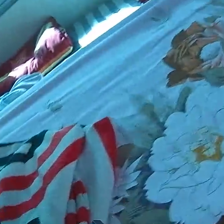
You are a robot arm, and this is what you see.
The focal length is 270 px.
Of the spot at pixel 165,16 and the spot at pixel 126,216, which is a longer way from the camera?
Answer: the spot at pixel 165,16
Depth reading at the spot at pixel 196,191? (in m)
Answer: 0.218 m
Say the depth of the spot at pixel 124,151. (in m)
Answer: 0.304 m
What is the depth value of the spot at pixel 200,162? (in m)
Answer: 0.235 m
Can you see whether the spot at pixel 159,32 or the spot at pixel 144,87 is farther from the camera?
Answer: the spot at pixel 159,32
